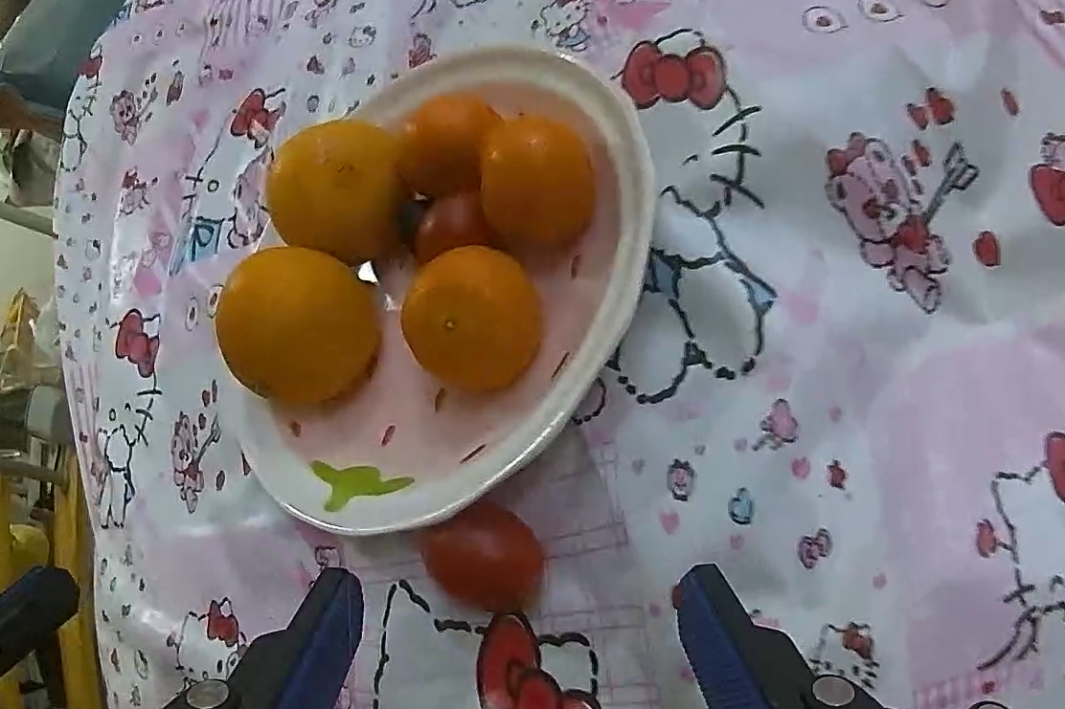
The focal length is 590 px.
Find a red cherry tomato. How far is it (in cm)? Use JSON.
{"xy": [482, 556], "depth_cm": 16.5}
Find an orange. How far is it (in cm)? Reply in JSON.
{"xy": [471, 318], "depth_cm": 17.0}
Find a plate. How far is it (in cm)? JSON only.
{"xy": [396, 456], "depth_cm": 20.9}
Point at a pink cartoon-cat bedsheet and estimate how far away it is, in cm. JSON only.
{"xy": [961, 365], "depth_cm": 12.5}
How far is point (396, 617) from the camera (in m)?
0.20
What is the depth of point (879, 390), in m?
0.14
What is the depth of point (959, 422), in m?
0.12
